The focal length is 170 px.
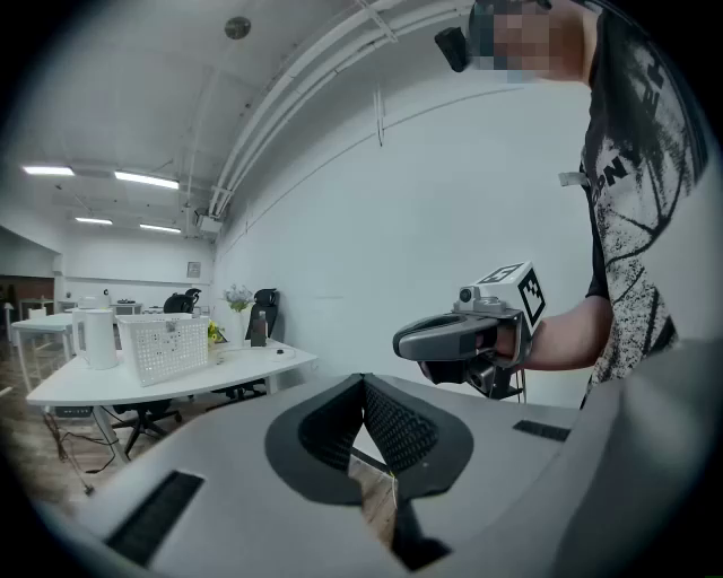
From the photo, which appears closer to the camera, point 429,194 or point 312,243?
point 429,194

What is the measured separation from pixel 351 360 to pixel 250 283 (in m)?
1.932

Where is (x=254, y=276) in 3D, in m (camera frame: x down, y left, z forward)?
(-0.196, 1.383, 2.013)

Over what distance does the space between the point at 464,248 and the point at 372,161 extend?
793mm

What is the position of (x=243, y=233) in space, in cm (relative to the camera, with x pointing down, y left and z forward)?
(-99.4, 201.0, 250.6)

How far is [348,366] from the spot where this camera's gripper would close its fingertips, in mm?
987

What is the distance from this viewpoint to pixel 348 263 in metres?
1.021

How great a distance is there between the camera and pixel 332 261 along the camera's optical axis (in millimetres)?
1106

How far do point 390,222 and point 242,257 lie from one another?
2.639 m

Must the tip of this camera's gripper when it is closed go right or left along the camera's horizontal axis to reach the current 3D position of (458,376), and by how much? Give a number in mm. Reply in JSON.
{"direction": "right", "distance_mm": 116}

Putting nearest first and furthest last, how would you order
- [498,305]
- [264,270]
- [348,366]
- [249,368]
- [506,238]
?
[498,305], [506,238], [249,368], [348,366], [264,270]

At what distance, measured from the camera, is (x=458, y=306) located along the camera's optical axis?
21.6 cm

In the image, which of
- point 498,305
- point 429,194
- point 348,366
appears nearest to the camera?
point 498,305

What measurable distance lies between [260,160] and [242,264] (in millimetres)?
1964

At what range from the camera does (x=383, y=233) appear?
2.869 feet

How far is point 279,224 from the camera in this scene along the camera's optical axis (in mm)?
1627

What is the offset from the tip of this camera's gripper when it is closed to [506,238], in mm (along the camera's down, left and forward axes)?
(-257, -557, 419)

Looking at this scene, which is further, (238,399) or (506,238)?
(238,399)

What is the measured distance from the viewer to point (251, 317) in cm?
157.1

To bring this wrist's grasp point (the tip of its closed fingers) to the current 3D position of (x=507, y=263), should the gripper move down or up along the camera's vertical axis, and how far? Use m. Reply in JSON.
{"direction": "up", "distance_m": 0.158}

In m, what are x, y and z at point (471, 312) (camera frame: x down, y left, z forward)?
(0.026, -0.138, 0.191)

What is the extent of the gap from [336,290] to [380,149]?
95.3 centimetres

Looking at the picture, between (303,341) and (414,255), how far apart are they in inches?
41.25

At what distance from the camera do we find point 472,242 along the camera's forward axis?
0.614m

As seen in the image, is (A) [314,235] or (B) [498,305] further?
(A) [314,235]

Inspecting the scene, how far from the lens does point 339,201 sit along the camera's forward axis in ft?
3.571

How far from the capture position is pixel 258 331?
0.961 metres
